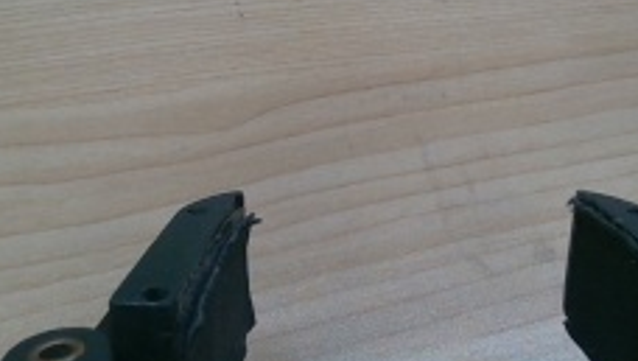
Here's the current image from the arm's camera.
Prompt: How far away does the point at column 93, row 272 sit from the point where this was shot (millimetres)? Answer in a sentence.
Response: Seen from the camera, the point at column 93, row 272 lies at a depth of 138 mm.

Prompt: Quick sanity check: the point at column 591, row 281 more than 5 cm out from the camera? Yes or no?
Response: yes

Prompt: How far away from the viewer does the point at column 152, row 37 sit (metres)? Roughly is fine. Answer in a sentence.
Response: Along the camera's viewing axis, the point at column 152, row 37 is 0.18 m out.

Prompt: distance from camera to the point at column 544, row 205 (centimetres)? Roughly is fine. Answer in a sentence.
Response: From where the picture was taken, the point at column 544, row 205 is about 15 cm away.

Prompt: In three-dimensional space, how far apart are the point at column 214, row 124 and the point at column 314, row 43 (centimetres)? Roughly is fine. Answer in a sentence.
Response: The 3D distance between the point at column 214, row 124 and the point at column 314, row 43 comes to 4 cm.

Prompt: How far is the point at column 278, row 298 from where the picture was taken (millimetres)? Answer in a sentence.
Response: Measured from the camera, the point at column 278, row 298 is 134 mm away.

